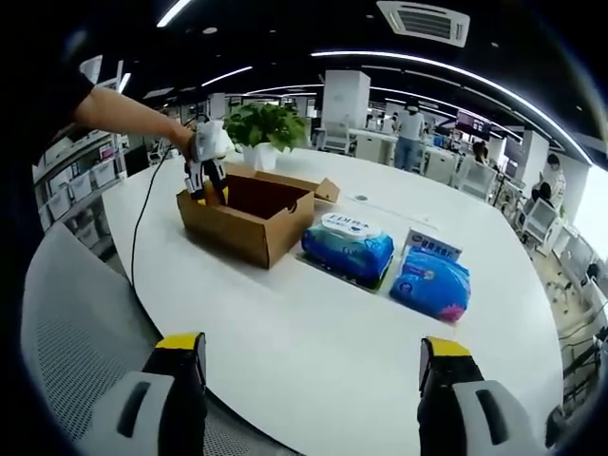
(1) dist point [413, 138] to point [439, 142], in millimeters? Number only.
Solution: 3072
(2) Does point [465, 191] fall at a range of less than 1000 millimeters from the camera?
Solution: no
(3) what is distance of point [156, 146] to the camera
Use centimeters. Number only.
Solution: 358.8
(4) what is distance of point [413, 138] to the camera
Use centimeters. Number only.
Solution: 219.1
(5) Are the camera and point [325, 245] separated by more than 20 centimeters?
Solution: yes
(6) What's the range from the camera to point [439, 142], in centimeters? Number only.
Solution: 409.4
